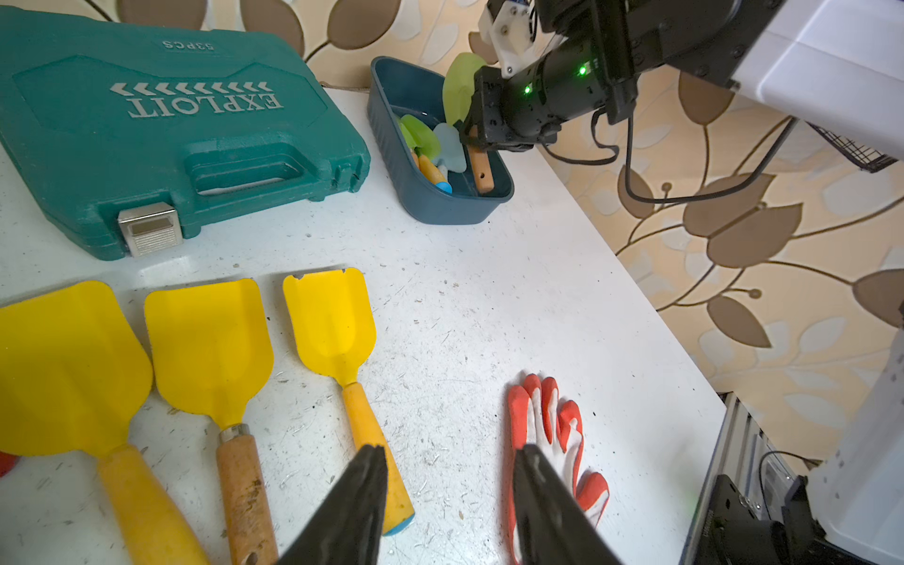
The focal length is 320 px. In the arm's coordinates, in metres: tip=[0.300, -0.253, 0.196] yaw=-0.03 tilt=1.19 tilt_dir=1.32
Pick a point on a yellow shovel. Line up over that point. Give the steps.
Yellow shovel: pixel (76, 375)
Spot straight below the gripper: (325, 509)
Error right in the picture: about -0.163 m
Error up in the picture: about 0.058 m
Picture right, in the arm's axes = (cos(yaw), sin(yaw)) = (cos(-0.03), sin(-0.03)) = (1.000, -0.030)
Picture up, in the arm's axes = (-sin(yaw), cos(yaw)) = (0.030, 1.000)
Move = error right * picture right + error up * picture up = -0.163 * (1.000, -0.030) + 0.058 * (0.030, 1.000) = (-0.161, 0.063) m
Goal = tip + move = (0.300, -0.253) + (-0.161, 0.063) = (0.139, -0.190) m
Length of the move = sqrt((-0.161)^2 + 0.063^2) = 0.173 m
Lined up before the move (within 0.02 m)? 0.173 >= 0.02, so no
